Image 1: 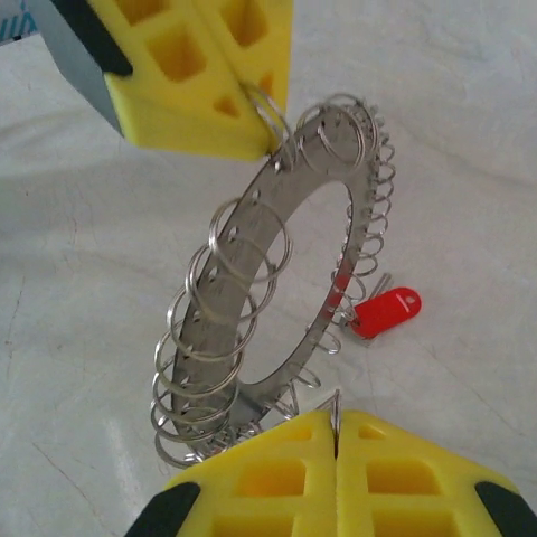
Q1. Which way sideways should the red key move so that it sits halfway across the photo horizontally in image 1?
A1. left

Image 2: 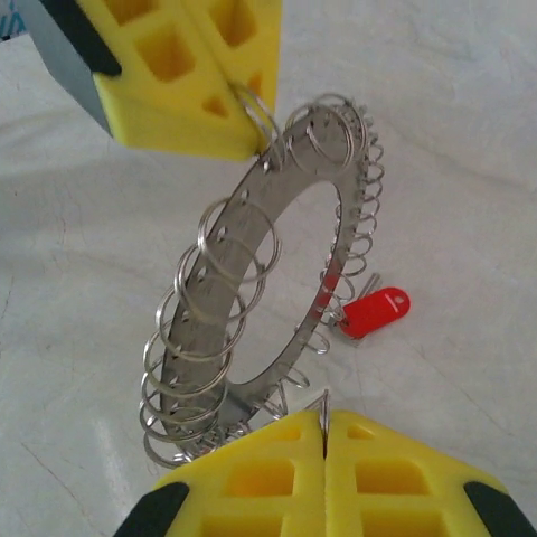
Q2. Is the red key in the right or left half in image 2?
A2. right

